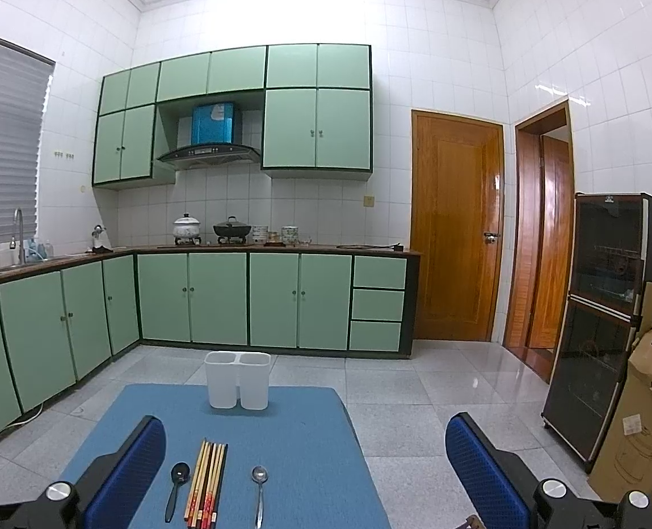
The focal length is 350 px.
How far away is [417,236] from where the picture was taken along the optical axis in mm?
2916

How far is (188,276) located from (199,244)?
0.973ft

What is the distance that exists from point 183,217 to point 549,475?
2949mm

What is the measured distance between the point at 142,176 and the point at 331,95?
158.6cm

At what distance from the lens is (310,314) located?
2451mm

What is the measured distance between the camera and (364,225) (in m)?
2.92

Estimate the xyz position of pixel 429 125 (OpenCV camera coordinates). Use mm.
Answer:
(906, -1245, 2812)

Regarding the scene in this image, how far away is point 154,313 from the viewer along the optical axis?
248.7cm

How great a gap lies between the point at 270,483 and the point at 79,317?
1.86 metres

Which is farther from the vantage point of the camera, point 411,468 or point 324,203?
point 324,203

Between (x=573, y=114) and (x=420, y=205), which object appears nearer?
(x=573, y=114)

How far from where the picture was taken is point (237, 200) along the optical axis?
290.9 cm

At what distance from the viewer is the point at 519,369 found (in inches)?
91.53

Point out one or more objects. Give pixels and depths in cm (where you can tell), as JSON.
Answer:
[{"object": "black spoon", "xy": [180, 472], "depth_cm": 48.5}, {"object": "white two-compartment holder", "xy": [238, 380], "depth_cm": 74.5}, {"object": "dark cabinet", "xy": [606, 328]}, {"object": "blue cloth", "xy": [294, 441], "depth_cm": 63.7}, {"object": "silver spoon", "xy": [259, 495], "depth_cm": 46.7}]

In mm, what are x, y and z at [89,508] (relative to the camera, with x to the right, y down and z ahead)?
(-58, 58, 55)

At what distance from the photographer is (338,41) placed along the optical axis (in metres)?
2.74

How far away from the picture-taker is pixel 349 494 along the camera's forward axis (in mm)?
487

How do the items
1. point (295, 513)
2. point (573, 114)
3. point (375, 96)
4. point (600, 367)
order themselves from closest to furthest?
point (295, 513) → point (600, 367) → point (573, 114) → point (375, 96)
